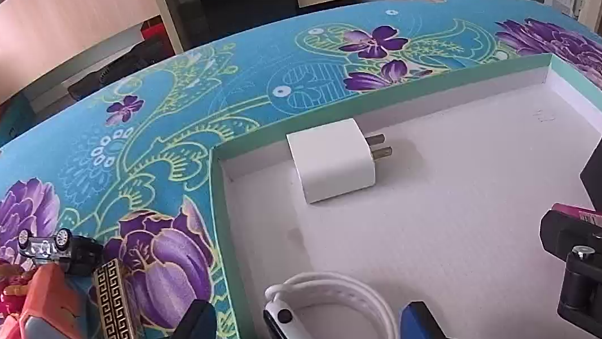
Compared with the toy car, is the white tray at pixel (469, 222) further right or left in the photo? Right.
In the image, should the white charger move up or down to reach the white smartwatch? Down.
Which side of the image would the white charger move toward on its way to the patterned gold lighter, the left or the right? Left.
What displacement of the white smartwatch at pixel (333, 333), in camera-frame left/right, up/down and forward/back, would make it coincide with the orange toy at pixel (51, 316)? Left by 134 millimetres / up by 6 millimetres / back by 26 millimetres.
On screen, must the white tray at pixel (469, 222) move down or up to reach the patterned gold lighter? Down.
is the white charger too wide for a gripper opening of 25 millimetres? Yes.
